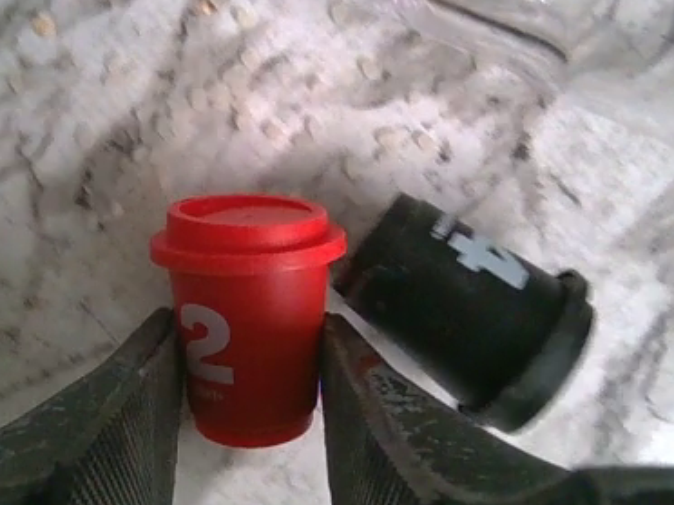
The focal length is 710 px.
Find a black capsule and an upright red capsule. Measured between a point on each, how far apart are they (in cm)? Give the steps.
Black capsule: at (470, 312), depth: about 12.6 cm
Upright red capsule: at (247, 239), depth: about 11.9 cm
Difference in the image plane: about 4.1 cm
Depth difference = 12.6 - 11.9 = 0.7 cm
Straight-line distance = sqrt(difference in the image plane^2 + depth difference^2) = sqrt(4.1^2 + 0.7^2) = 4.2 cm
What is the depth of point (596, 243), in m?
0.155
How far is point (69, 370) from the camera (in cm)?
15.3
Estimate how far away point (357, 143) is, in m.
0.152
